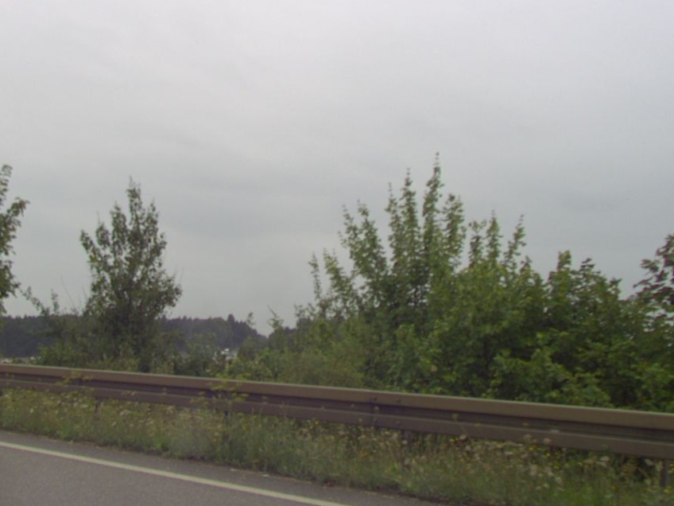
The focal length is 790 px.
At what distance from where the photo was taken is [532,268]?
9.62m

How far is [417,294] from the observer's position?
1248 cm

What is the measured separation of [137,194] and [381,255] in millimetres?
6143

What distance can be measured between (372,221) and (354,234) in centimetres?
51

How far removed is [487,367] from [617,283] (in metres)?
1.67

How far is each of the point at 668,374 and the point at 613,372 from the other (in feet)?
3.17

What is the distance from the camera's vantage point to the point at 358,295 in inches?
519

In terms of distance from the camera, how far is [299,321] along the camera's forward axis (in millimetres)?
15035

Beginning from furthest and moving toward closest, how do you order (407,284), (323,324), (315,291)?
(315,291)
(323,324)
(407,284)

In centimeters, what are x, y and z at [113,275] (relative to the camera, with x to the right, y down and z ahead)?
(-453, 44, 1558)

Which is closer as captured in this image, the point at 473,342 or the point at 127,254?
the point at 473,342

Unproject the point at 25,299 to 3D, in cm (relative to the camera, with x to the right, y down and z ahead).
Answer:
(-721, 103, 1747)

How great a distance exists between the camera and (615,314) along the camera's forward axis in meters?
9.25

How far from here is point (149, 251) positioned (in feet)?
54.5

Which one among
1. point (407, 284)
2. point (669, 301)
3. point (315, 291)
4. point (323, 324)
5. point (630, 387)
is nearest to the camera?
point (630, 387)

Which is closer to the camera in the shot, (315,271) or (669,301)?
(669,301)

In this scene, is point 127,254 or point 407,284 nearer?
point 407,284

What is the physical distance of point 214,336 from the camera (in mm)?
15975

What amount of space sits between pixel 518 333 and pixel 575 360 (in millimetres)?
695

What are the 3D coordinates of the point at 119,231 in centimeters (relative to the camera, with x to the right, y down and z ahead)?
(-453, -43, 1609)

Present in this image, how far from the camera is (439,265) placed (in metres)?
12.6

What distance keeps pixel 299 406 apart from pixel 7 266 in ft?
43.7

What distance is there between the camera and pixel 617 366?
8666mm
